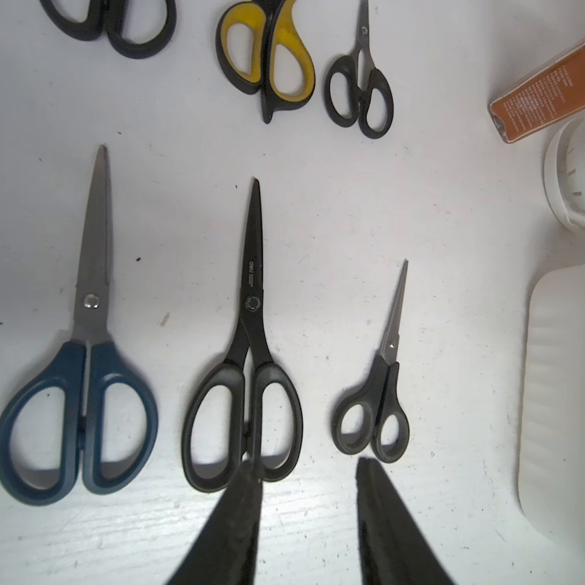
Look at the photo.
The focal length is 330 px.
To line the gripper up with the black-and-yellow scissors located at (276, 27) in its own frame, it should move 2 cm to the left and 13 cm up.
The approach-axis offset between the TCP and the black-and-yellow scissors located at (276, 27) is 20 cm.
